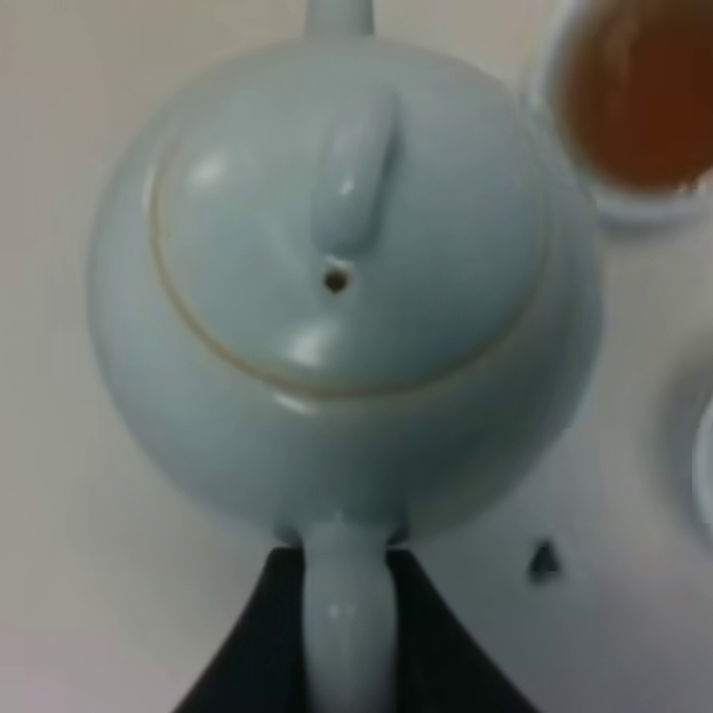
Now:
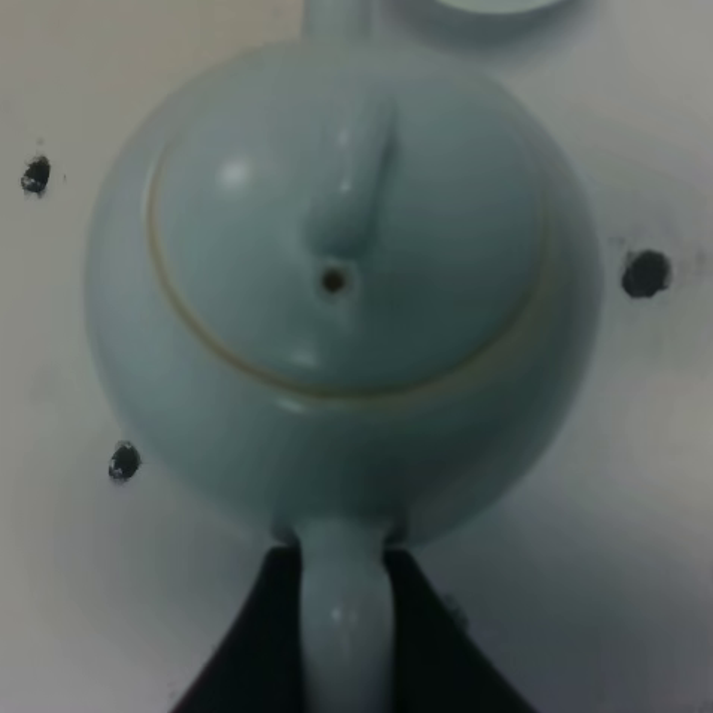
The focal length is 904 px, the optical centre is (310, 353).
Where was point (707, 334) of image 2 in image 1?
out of view
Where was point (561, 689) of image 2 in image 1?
out of view
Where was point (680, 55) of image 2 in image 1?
out of view
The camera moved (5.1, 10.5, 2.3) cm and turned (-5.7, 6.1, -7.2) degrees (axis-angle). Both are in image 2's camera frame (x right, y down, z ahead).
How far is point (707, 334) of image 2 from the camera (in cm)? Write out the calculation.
Same point in image 1: out of view, so can't triangulate
Depth by eye ≈ 20.3 cm
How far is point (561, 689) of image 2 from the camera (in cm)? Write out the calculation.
Same point in image 1: out of view, so can't triangulate
Depth by eye ≈ 22.0 cm
